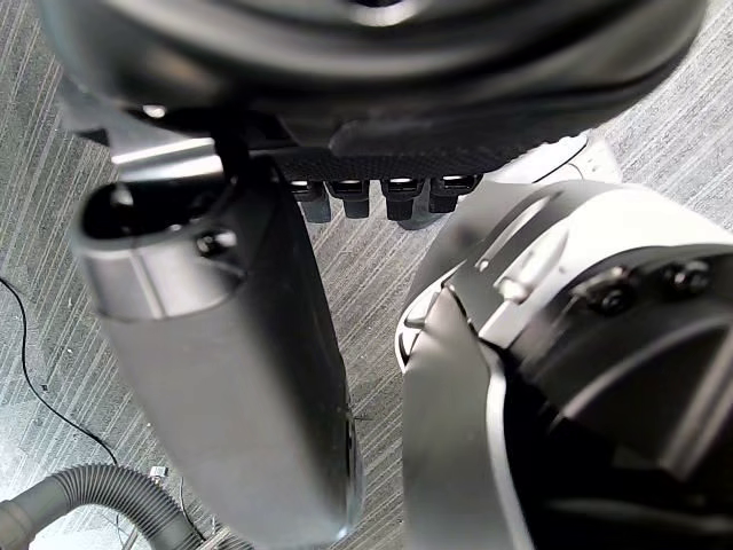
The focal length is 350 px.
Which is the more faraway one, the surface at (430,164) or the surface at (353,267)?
The surface at (353,267)
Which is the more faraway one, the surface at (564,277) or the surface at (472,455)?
The surface at (564,277)
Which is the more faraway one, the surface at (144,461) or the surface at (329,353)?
The surface at (144,461)
